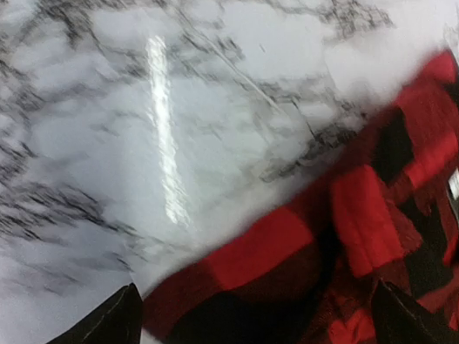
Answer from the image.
In the left-right direction, the red-and-black checked soft garment at (x=286, y=289) is displaced from the claw by 14 millimetres right.
The approach depth from the fingertips to the red-and-black checked soft garment at (x=286, y=289) is about 24 millimetres.
